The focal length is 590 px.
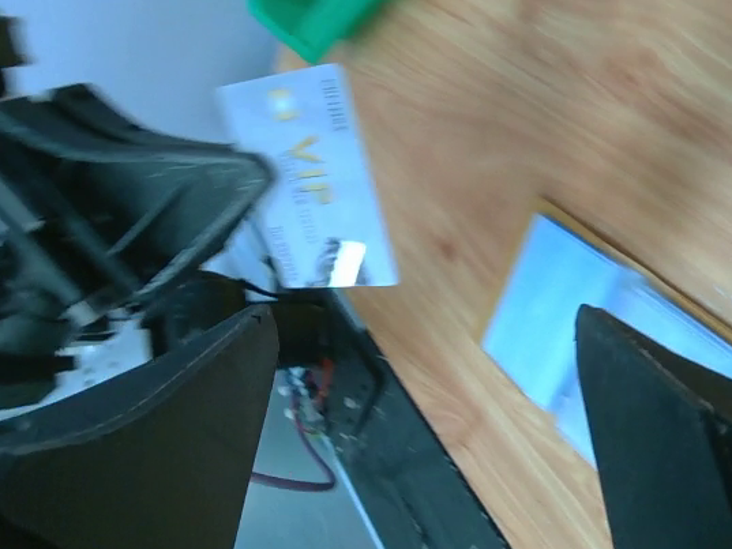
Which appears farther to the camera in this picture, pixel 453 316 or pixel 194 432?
pixel 453 316

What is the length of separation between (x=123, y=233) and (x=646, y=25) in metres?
0.26

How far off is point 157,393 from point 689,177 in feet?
0.81

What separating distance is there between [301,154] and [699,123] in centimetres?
17.8

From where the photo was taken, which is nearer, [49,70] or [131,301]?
[131,301]

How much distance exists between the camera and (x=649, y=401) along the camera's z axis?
3.67 inches

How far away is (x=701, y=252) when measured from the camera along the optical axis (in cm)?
25.0

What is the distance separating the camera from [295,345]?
0.50 metres

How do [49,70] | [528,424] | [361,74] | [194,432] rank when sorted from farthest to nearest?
[49,70], [361,74], [528,424], [194,432]

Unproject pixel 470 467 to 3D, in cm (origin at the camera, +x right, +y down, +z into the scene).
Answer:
(7.1, 12.9, 39.0)

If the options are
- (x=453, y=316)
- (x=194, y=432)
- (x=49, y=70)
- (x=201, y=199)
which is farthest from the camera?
(x=49, y=70)

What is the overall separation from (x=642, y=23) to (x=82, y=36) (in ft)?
1.76

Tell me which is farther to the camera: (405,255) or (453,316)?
(405,255)

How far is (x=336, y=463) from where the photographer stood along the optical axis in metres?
0.53

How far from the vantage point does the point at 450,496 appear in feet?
1.32

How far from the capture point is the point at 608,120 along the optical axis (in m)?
0.29

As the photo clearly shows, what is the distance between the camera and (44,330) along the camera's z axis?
0.31m

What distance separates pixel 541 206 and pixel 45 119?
9.72 inches

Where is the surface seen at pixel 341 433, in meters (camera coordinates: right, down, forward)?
(-0.020, 0.138, 0.516)

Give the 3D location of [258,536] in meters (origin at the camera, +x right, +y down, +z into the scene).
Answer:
(-0.121, 0.300, 0.697)

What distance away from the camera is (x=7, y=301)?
0.30m

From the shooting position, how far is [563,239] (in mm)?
305
